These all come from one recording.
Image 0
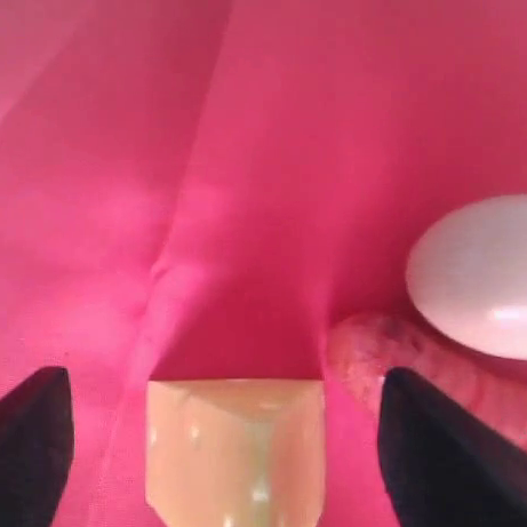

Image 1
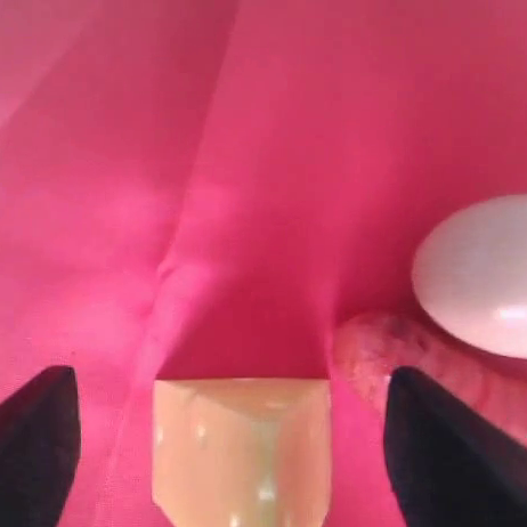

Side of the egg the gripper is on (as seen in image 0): left
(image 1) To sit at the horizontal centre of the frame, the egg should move left.
